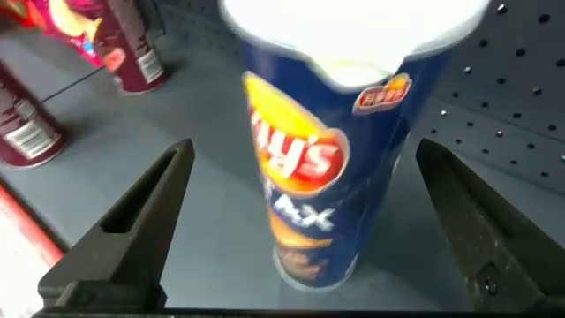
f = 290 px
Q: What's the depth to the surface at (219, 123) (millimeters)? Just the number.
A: 338
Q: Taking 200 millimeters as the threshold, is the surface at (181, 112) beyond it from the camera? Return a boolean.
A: true
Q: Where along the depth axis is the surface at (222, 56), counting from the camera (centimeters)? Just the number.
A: 42.5
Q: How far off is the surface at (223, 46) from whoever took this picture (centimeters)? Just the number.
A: 41.2
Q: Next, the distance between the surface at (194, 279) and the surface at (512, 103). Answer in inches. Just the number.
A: 11.8
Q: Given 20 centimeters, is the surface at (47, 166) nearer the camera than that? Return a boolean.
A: false
